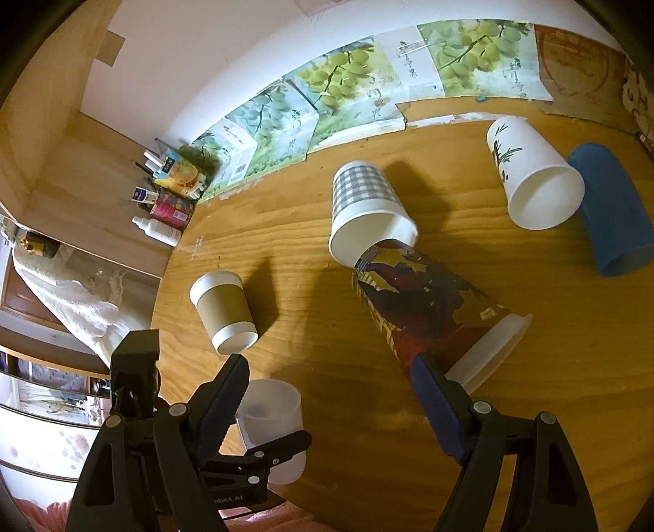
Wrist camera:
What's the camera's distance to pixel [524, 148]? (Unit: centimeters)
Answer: 12.1 centimeters
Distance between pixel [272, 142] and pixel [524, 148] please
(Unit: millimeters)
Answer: 426 millimeters
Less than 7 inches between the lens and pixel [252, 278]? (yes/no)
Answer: no
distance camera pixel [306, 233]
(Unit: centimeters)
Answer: 29.5 centimeters
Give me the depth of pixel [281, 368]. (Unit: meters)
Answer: 0.261 meters
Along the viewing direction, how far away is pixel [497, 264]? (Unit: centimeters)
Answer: 17.4 centimeters
